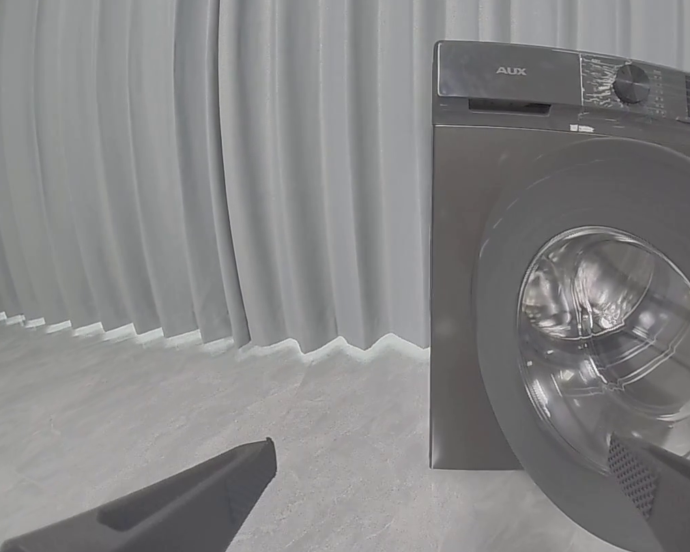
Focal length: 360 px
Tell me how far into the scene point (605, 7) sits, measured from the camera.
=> around 0.682 meters
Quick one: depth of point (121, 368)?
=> around 1.245 meters
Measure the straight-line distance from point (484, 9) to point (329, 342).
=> around 1.178 meters
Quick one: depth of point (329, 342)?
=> around 1.291 meters
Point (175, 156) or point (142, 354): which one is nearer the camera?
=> point (175, 156)
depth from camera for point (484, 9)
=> around 0.773 meters
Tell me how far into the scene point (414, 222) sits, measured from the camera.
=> around 1.045 meters
